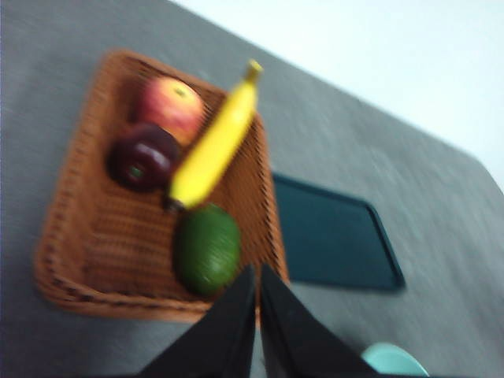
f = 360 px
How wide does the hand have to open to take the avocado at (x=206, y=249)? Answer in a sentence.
It measures about 6.0 cm.
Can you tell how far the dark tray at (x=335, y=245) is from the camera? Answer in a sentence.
The dark tray at (x=335, y=245) sits about 48.8 cm away.
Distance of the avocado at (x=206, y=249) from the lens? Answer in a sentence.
Its depth is about 29.9 cm.
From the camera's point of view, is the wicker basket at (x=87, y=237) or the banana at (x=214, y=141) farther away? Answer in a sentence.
It's the banana.
